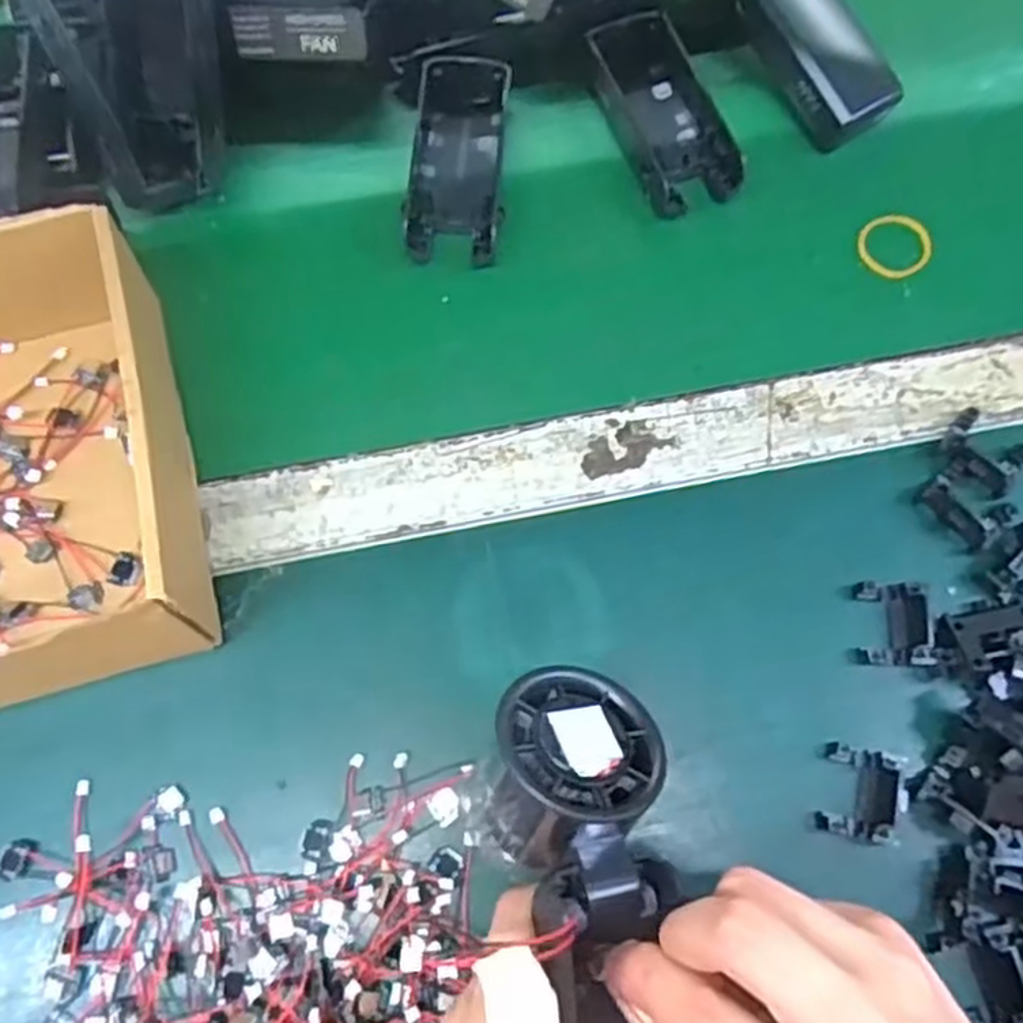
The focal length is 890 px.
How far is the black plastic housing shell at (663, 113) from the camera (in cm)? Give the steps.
Endpoints: (621, 17), (720, 202)
Actual span ~ 10.8 cm
Span in pixels = sqrt((720 - 621)**2 + (202 - 17)**2) = 210 px
Distance = focal length * actual span / span in pixels = 890 * 10.8 / 210 = 45.8 cm
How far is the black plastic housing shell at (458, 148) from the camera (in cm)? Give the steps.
Endpoints: (444, 54), (425, 262)
Actual span ~ 10.4 cm
Span in pixels = sqrt((444 - 425)**2 + (262 - 54)**2) = 209 px
Distance = focal length * actual span / span in pixels = 890 * 10.4 / 209 = 44.3 cm
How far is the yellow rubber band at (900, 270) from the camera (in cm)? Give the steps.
Endpoints: (856, 247), (933, 247)
Actual span ~ 3.9 cm
Span in pixels = 933 - 856 = 77 px
Distance = focal length * actual span / span in pixels = 890 * 3.9 / 77 = 45.1 cm
